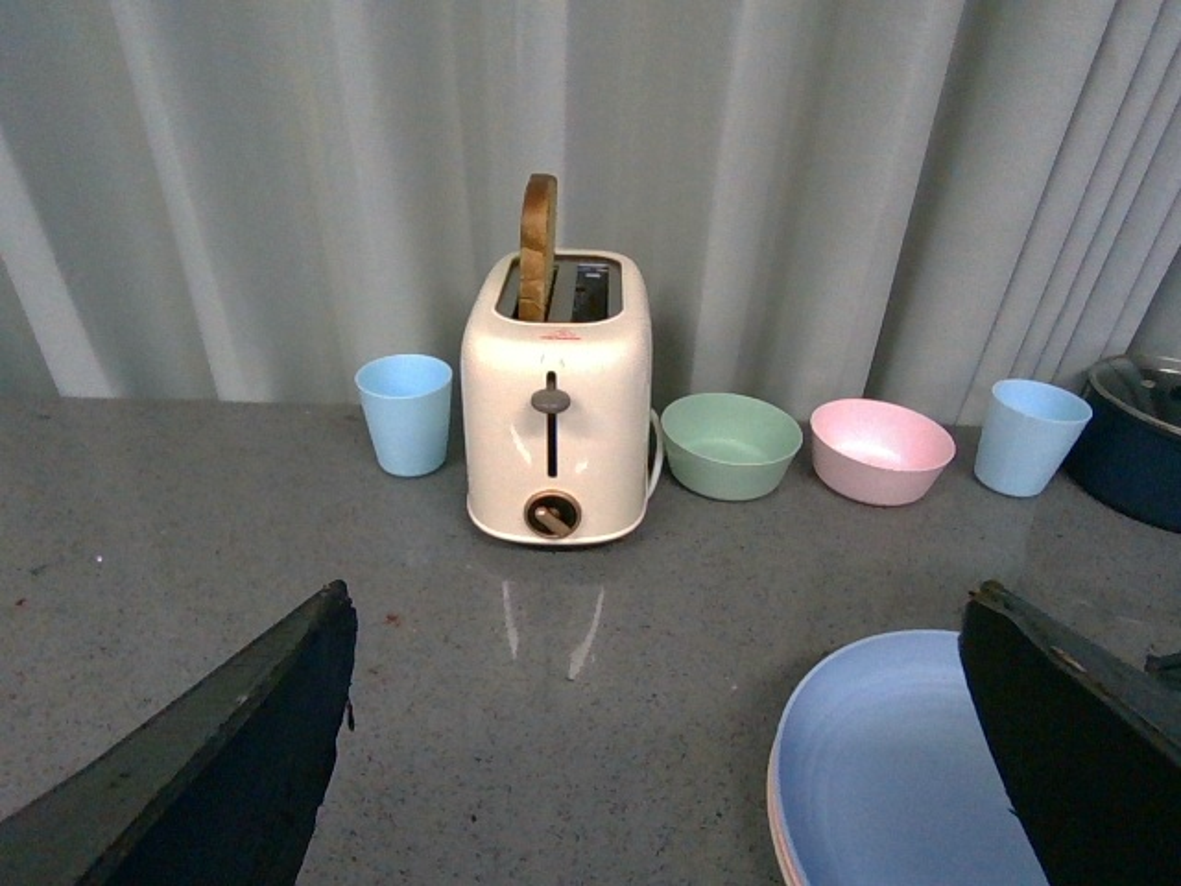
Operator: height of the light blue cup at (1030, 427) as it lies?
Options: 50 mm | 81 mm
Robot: 81 mm
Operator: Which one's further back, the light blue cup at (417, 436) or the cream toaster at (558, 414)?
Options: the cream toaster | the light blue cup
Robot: the light blue cup
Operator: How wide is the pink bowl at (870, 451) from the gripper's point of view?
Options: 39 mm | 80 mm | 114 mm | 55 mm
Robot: 114 mm
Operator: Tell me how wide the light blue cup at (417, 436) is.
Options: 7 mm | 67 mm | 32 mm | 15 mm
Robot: 67 mm
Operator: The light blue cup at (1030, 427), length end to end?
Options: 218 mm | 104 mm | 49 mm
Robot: 104 mm
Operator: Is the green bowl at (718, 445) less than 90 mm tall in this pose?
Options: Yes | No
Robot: Yes
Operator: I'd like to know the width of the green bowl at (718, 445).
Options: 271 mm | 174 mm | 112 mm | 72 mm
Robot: 112 mm
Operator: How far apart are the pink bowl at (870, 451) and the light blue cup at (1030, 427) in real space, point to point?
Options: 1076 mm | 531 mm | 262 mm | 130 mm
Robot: 130 mm
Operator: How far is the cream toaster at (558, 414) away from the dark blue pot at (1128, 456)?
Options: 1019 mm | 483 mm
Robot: 483 mm
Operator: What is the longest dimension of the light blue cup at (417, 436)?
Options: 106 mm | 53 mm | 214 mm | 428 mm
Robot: 106 mm
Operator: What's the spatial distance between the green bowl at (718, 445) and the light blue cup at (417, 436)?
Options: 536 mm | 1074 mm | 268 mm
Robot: 268 mm
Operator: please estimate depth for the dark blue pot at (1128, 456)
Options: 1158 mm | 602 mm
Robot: 602 mm
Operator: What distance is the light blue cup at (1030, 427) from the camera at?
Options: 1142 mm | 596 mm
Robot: 596 mm
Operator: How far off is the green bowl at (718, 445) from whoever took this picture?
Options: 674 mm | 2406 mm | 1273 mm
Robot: 674 mm
